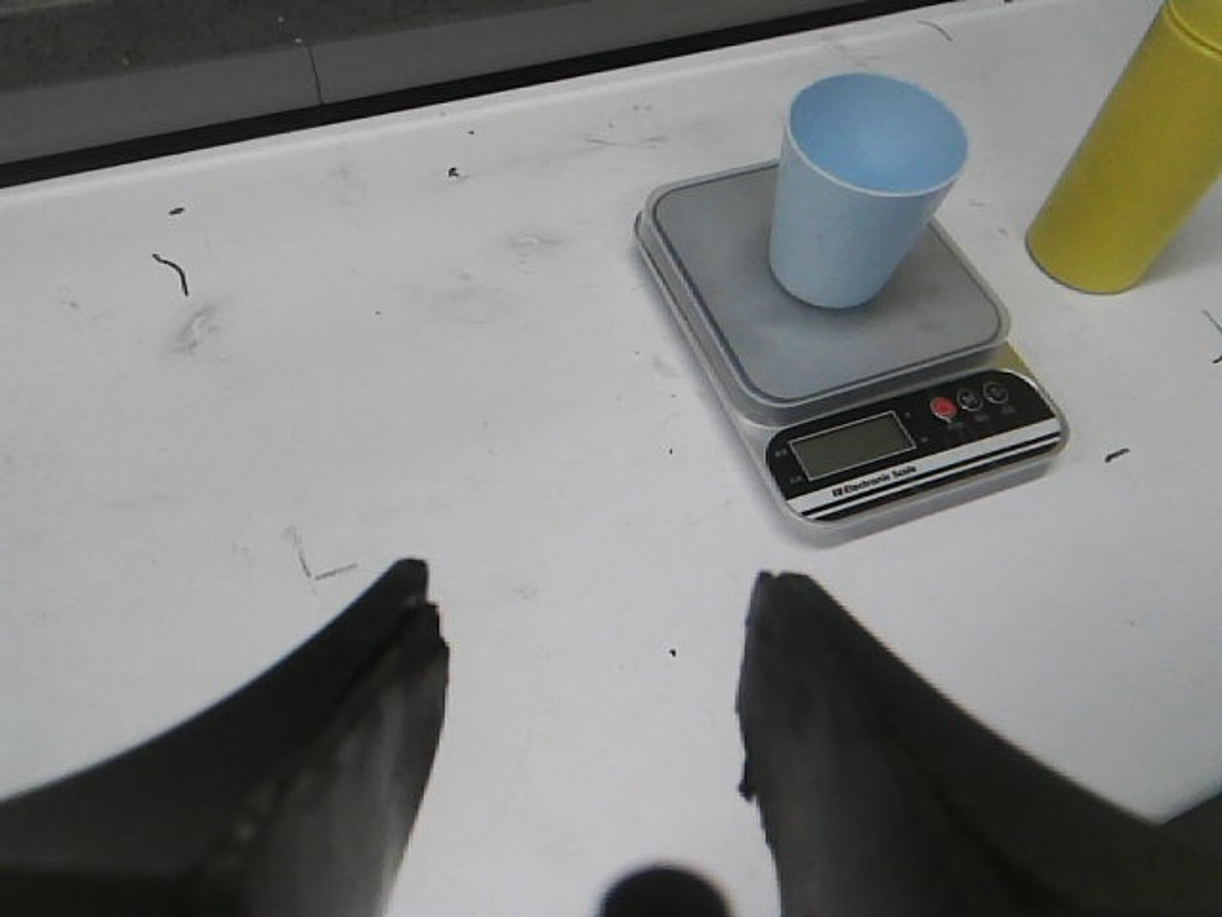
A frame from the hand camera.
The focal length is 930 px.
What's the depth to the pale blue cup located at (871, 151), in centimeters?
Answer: About 42.5cm from the camera.
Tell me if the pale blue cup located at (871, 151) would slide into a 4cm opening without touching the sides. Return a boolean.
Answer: false
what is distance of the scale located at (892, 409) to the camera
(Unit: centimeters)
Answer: That's 42.9cm.
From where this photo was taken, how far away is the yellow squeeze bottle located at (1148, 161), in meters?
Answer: 0.445m.
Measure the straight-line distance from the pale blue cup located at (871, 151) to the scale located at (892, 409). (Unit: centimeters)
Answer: 11.7cm
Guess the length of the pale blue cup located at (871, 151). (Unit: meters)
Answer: 0.099m.
